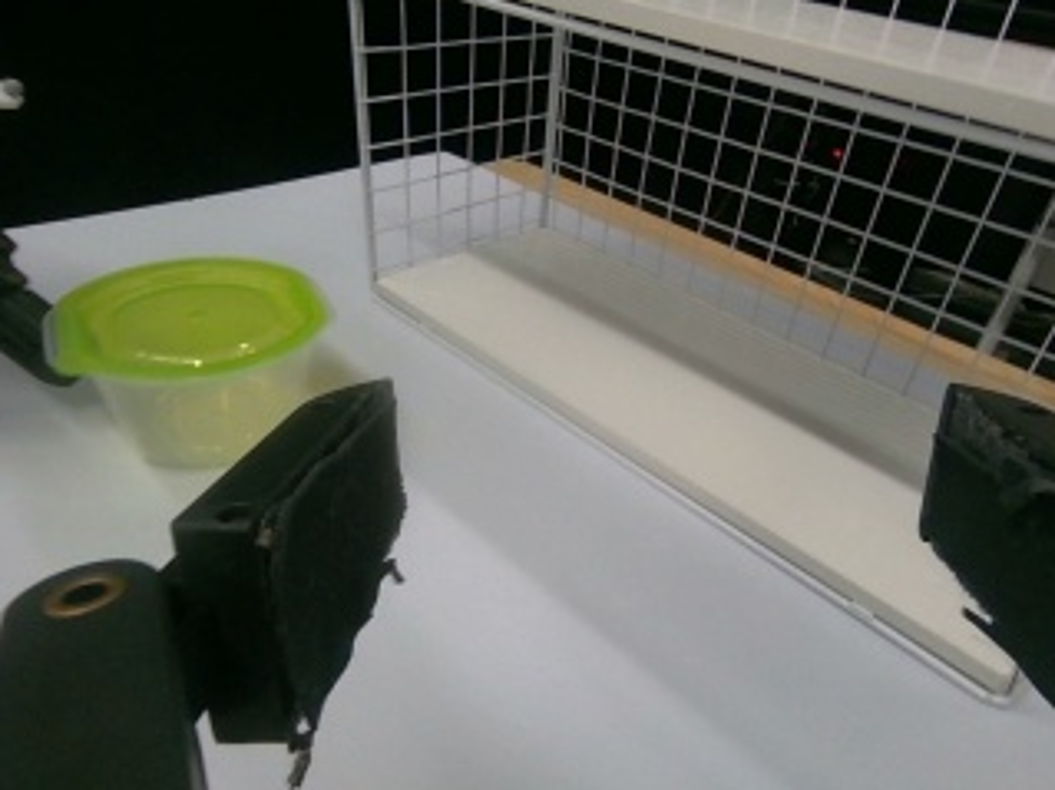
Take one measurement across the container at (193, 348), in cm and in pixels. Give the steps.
True size ≈ 9.9 cm
Edges: (117, 417), (274, 261)
Apparent size = √((274 - 117)² + (417 - 261)²) = 221 px
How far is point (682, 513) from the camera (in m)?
0.333
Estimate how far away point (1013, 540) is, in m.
0.080
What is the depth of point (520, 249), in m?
0.511
